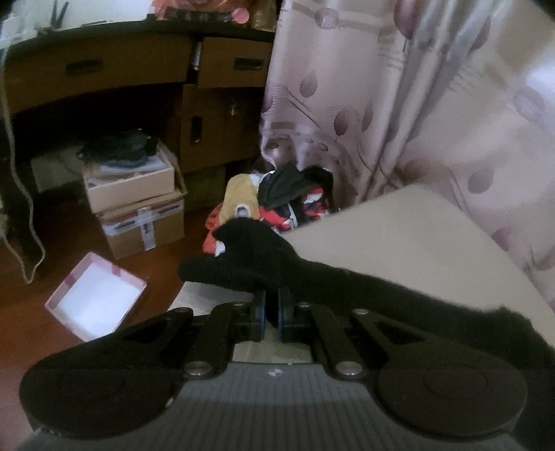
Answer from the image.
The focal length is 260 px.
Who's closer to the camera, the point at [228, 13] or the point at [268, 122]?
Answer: The point at [228, 13].
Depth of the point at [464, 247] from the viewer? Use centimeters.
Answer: 38.5 cm.
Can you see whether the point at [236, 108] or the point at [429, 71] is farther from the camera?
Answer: The point at [236, 108].
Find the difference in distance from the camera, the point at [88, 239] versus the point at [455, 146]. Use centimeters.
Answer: 34.6 cm.
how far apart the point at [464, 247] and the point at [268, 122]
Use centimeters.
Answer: 63.0 cm.
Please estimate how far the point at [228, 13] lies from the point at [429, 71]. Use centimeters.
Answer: 54.2 cm.
